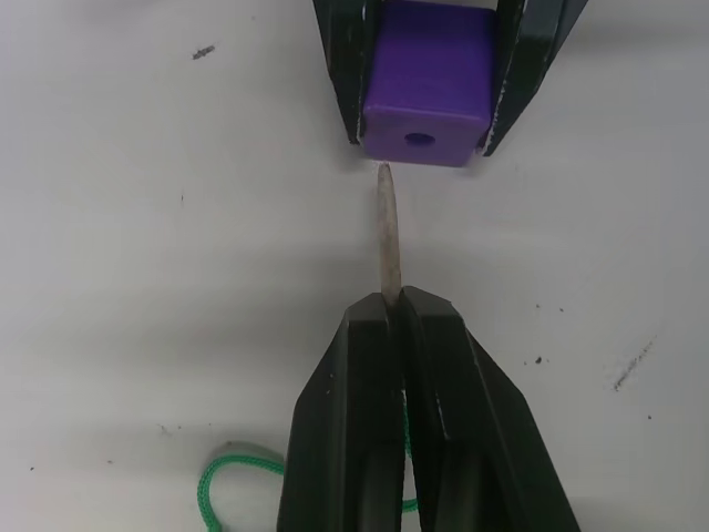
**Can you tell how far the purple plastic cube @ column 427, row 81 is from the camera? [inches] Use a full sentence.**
The camera sees the purple plastic cube @ column 427, row 81 at a depth of 3.8 in.

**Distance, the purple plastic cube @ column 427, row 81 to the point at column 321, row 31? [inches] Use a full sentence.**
distance from the purple plastic cube @ column 427, row 81 to the point at column 321, row 31 is roughly 1.0 in

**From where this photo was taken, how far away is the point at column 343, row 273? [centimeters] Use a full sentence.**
Seen from the camera, the point at column 343, row 273 lies at a depth of 12.0 cm.

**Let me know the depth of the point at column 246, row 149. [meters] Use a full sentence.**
The depth of the point at column 246, row 149 is 0.132 m.

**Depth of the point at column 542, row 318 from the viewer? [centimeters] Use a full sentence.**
Along the camera's viewing axis, the point at column 542, row 318 is 11.7 cm out.

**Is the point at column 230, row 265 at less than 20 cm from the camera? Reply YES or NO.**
YES

